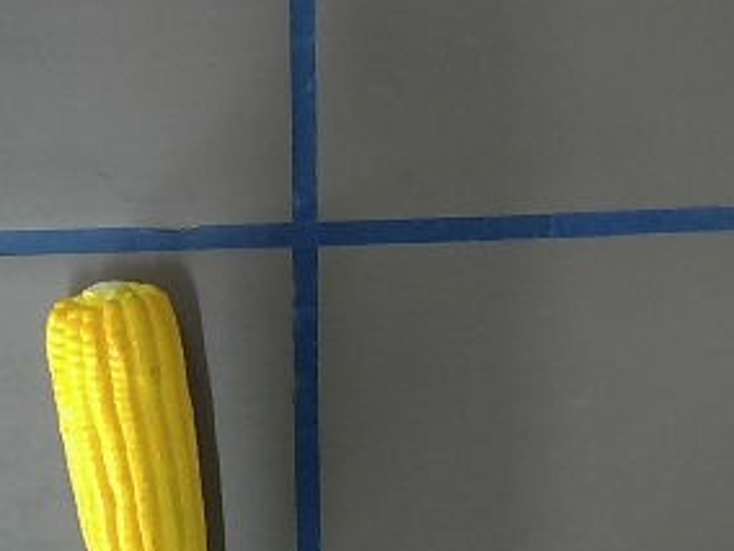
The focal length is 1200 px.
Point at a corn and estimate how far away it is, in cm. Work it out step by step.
Pixel: (112, 337)
Edges: (77, 518), (200, 497)
Size in pixels = √((200 − 77)² + (518 − 497)²) = 125 px
True size ≈ 4.7 cm
Depth = focal length × true size / size in pixels = 1200 × 4.7 / 125 = 45.1 cm
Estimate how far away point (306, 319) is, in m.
0.48
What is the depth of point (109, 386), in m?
0.44
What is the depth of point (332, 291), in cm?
47.6
